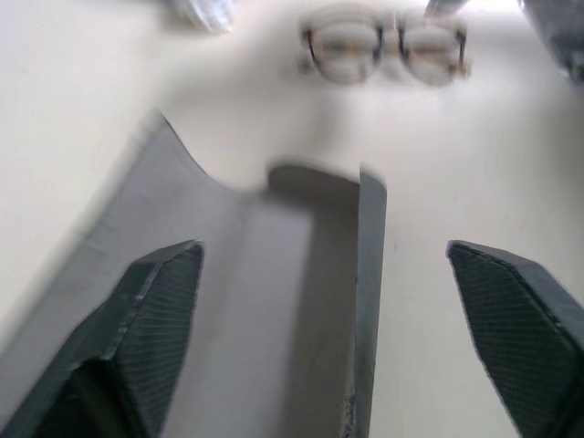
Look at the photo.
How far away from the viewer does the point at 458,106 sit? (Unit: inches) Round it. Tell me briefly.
Depth: 10 in.

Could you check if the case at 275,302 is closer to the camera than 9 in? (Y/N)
Y

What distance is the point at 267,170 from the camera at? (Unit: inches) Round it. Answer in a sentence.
It's about 8 in away.

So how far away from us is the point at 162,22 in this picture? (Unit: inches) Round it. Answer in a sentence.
I'd estimate 12 in.

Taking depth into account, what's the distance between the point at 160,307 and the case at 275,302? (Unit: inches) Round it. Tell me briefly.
roughly 3 in

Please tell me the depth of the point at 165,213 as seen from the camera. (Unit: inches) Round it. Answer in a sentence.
It's roughly 7 in from the lens.

